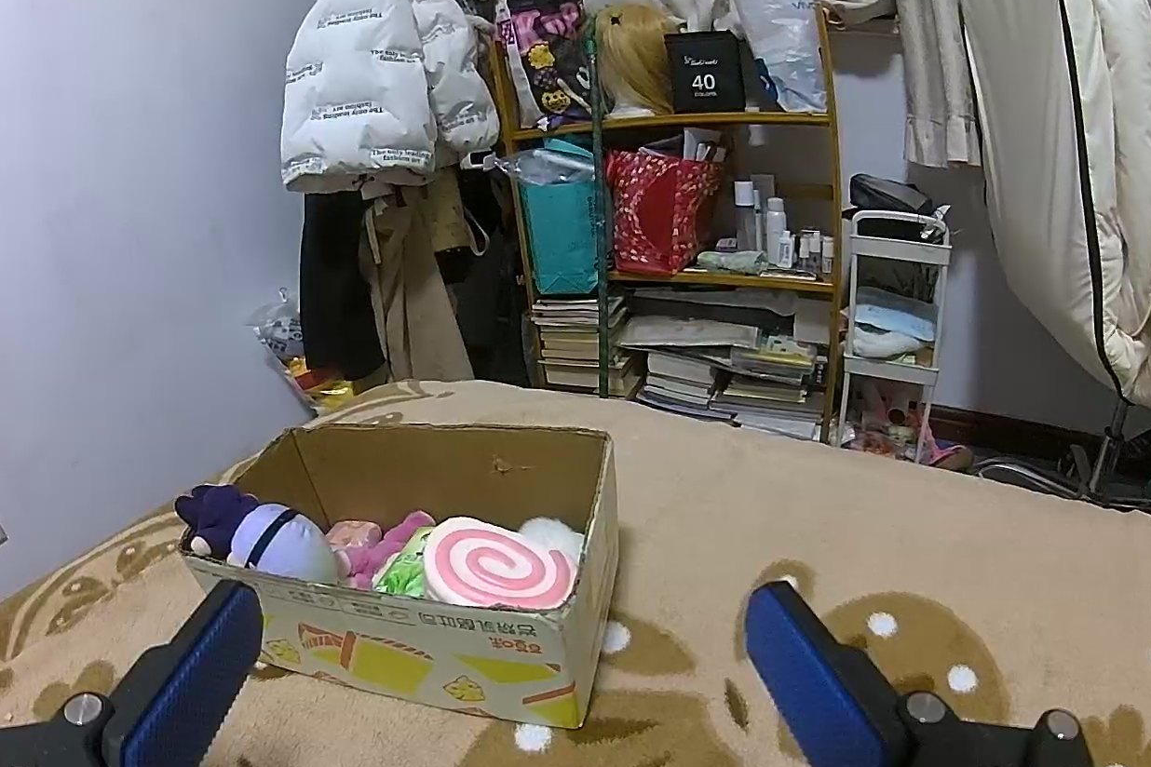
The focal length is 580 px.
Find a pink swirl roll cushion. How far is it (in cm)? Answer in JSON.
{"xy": [501, 574], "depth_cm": 26.7}
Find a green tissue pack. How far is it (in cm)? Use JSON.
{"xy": [405, 574], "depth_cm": 33.2}
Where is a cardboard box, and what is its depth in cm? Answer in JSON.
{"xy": [413, 654], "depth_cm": 28.3}
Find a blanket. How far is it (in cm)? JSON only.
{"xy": [879, 546], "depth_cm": 36.2}
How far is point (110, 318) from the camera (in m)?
1.06
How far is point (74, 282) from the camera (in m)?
0.97
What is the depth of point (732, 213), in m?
1.12
